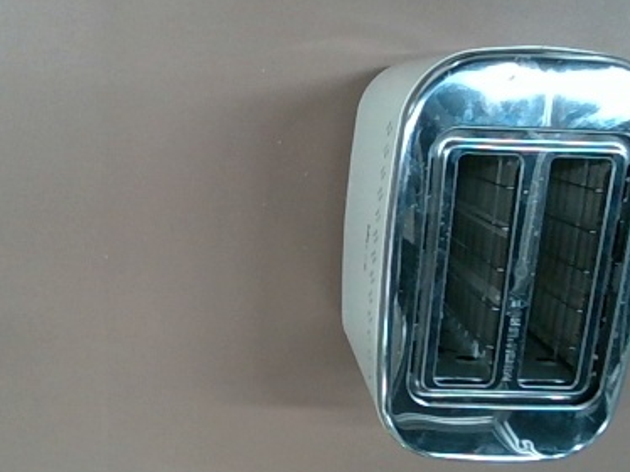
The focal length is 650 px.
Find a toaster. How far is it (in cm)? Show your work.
Location: (512, 255)
Edge pixels: (479, 458), (518, 47)
Size in pixels = √((518 - 479)² + (458 - 47)²) = 413 px
Actual size ≈ 24.5 cm
Distance from the camera = focal length · actual size / size in pixels = 650 · 24.5 / 413 = 38.6 cm
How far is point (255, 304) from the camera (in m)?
0.57
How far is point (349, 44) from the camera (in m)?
0.52
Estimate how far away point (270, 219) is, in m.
0.55
